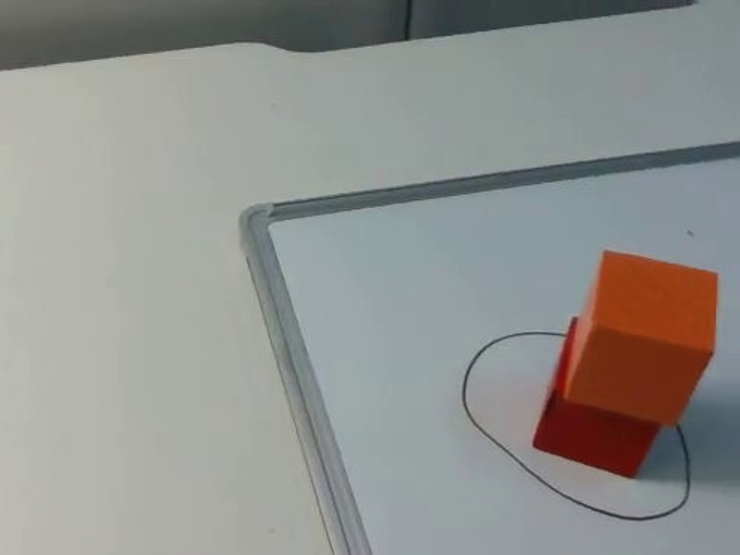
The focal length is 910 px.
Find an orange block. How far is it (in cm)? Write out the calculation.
Pixel: (645, 340)
Endpoints: (628, 415), (662, 261)
Span in the image = sqrt((662 - 628)^2 + (415 - 261)^2) = 158 px
Real span ≈ 6.9 cm
Distance from the camera = focal length * real span / span in the image = 910 * 6.9 / 158 = 39.7 cm
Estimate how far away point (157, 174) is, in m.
0.637
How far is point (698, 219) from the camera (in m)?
0.587
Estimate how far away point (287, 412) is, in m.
0.492
